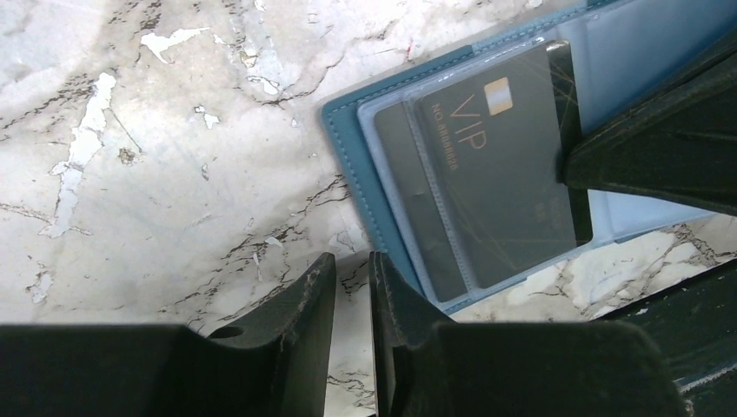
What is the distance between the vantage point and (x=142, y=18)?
117mm

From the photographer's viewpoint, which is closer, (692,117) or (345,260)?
(692,117)

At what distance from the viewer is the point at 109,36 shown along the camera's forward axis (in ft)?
0.38

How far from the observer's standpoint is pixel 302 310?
88mm

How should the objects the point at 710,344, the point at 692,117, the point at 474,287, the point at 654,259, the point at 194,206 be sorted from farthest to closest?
the point at 710,344
the point at 654,259
the point at 474,287
the point at 194,206
the point at 692,117

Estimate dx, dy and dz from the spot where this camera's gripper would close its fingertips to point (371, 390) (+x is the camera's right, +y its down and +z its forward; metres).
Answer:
(0.007, 0.064, 0.026)

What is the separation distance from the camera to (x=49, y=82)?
0.12m

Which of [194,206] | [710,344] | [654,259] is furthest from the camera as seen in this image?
[710,344]

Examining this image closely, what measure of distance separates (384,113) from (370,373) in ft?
0.38

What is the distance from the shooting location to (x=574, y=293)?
0.18m

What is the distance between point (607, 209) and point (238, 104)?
151mm

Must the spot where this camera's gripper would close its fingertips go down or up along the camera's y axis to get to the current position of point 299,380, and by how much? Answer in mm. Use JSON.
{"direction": "down", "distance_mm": 17}

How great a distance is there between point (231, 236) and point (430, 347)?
11.8 centimetres

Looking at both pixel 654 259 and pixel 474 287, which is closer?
pixel 474 287

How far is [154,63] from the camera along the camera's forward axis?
12.1 centimetres

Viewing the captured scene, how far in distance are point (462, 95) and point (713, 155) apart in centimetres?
7.8

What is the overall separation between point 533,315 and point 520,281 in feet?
0.09

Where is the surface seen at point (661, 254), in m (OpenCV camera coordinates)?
(0.144, 0.021, 0.185)

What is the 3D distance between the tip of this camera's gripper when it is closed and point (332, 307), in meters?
0.02

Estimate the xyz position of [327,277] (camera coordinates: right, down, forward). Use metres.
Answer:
(-0.015, 0.022, 0.129)

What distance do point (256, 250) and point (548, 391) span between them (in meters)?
0.13

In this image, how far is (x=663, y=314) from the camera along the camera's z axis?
0.20m

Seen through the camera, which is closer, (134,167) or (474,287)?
(134,167)

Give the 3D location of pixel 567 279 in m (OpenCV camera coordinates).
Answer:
(0.093, 0.032, 0.178)

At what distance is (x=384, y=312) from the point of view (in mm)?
88

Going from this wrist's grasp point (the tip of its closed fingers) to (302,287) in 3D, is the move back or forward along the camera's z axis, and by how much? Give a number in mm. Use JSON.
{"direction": "back", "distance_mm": 45}

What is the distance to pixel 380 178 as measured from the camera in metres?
0.14
